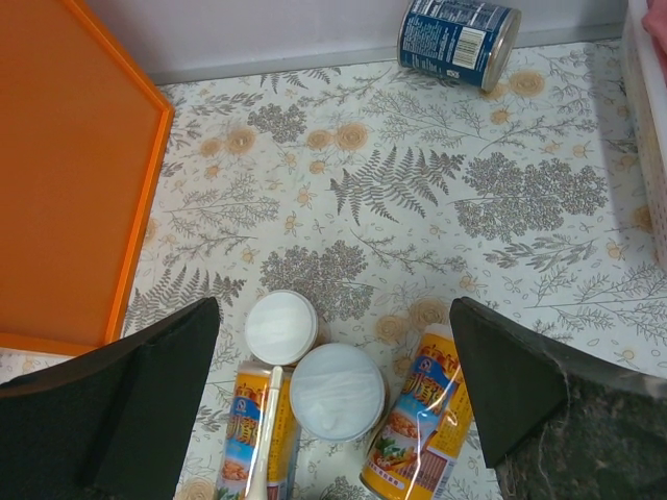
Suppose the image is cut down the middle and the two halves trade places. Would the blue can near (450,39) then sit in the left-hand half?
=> yes
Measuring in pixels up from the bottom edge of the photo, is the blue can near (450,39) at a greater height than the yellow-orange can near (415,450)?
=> yes
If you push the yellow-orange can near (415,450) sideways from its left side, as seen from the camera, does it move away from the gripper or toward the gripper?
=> away from the gripper
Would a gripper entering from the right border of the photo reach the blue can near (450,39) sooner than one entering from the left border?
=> yes
